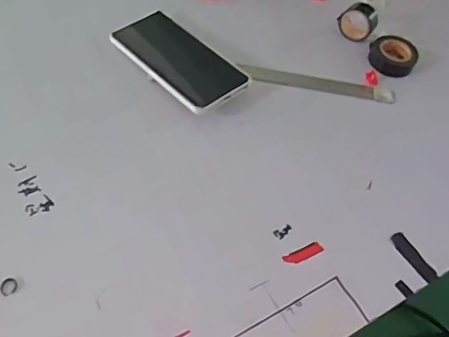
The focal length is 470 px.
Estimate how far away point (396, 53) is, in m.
0.55
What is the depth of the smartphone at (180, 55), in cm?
52.2
